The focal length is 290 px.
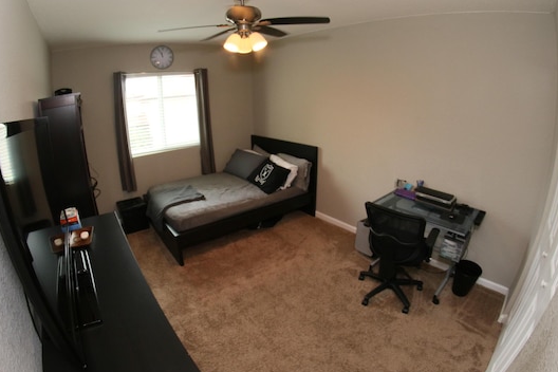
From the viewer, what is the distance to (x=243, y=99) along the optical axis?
4.93 m

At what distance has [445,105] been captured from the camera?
2.83 metres

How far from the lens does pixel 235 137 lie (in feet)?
16.5

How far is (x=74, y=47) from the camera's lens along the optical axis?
3.27 metres

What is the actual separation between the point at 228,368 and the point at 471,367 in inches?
67.5

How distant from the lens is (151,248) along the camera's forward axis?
354 centimetres

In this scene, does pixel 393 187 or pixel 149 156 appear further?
pixel 149 156

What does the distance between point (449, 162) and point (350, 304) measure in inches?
65.7

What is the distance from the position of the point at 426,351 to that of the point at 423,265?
1.15 meters

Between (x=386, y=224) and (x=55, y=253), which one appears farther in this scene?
(x=386, y=224)

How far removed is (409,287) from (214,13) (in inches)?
122

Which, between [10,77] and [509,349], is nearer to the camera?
[10,77]

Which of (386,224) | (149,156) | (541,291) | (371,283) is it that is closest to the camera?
(541,291)

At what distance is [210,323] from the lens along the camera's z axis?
2483mm

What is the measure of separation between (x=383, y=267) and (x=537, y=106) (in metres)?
1.79

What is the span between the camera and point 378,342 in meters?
2.35

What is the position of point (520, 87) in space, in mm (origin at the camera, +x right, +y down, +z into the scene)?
(1942, -803, 2413)

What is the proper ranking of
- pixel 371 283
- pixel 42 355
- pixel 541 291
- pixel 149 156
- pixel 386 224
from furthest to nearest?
pixel 149 156
pixel 371 283
pixel 386 224
pixel 541 291
pixel 42 355

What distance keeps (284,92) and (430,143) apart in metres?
2.21

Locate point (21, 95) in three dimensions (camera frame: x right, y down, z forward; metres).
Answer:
(-1.39, -0.49, 1.49)

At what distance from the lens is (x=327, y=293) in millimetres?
2848

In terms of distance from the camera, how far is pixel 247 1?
7.12 ft

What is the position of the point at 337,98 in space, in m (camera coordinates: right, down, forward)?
(0.73, -1.11, 3.67)
